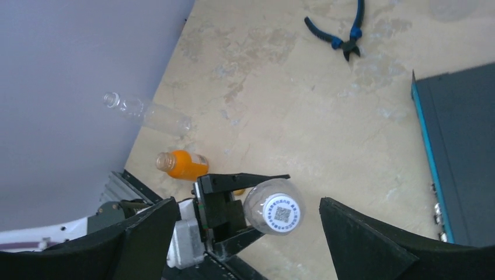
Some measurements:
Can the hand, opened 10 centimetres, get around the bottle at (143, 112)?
Yes.

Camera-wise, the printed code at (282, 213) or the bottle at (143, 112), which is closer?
The printed code.

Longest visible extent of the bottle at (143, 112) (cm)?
21.2 centimetres.

